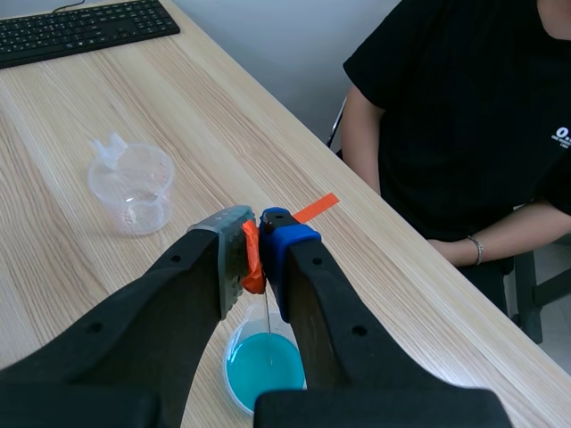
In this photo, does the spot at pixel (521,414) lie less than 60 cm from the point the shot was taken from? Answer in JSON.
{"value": true}
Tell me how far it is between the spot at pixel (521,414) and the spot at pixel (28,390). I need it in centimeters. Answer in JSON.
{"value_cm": 51.9}
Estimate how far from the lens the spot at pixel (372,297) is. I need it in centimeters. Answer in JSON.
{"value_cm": 45.8}
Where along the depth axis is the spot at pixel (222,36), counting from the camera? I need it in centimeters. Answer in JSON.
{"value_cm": 85.0}
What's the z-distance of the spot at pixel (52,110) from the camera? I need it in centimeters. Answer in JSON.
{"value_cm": 54.5}
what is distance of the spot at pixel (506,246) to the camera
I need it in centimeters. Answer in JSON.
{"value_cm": 65.7}
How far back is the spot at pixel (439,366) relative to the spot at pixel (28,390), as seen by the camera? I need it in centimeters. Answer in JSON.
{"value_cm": 37.7}
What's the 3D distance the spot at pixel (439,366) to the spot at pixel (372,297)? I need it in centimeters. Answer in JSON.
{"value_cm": 11.2}
